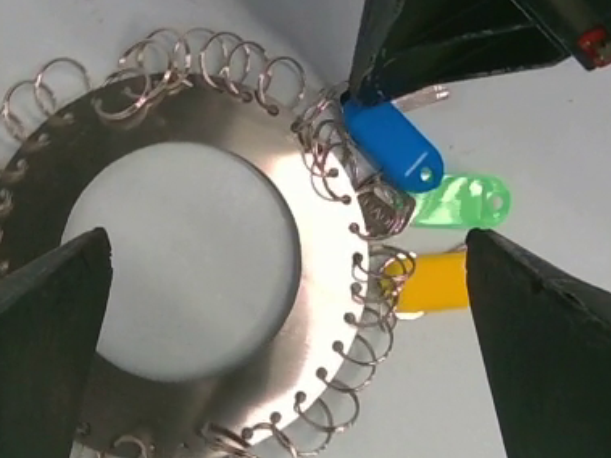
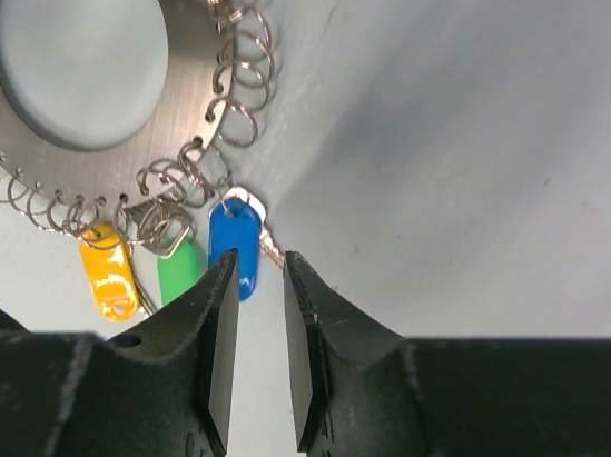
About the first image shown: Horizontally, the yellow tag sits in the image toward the right.
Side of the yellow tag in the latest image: left.
